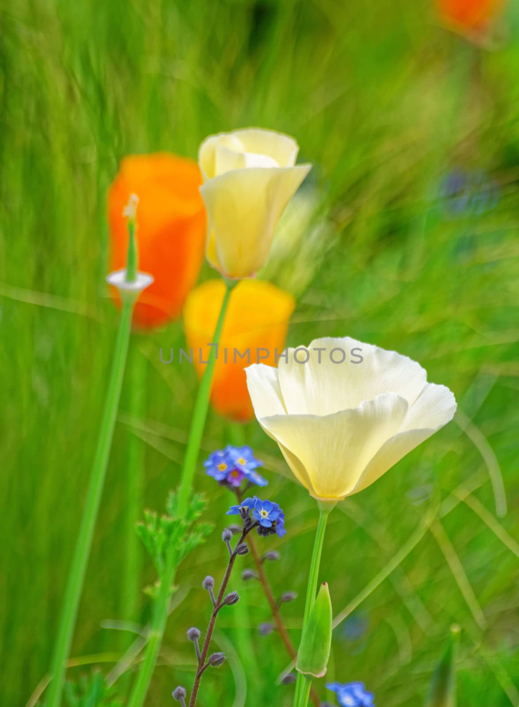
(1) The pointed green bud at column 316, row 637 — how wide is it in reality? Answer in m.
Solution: 0.007 meters
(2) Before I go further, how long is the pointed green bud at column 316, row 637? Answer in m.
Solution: 0.021 meters
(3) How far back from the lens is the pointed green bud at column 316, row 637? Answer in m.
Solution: 0.263 meters
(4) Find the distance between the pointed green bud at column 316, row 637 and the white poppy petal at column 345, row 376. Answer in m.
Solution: 0.066 meters
